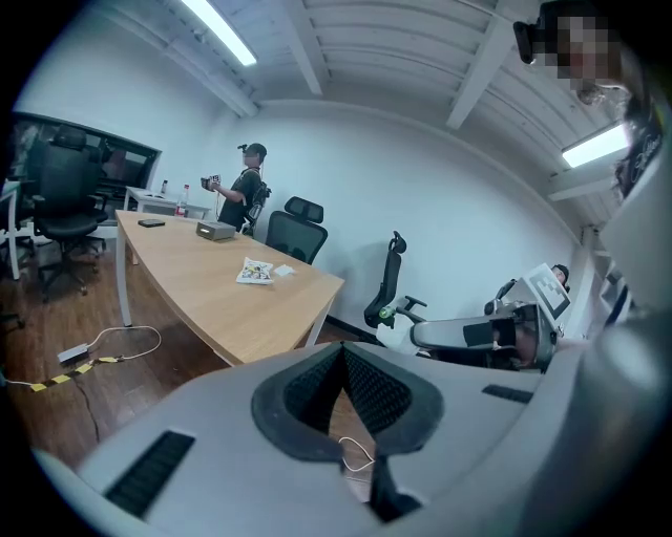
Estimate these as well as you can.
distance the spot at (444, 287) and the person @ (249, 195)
2.30 m.
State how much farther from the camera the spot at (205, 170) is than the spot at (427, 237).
0.37 m.
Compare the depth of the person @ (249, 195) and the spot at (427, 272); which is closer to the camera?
The person @ (249, 195).
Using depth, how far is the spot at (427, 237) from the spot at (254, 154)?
2.01 m.
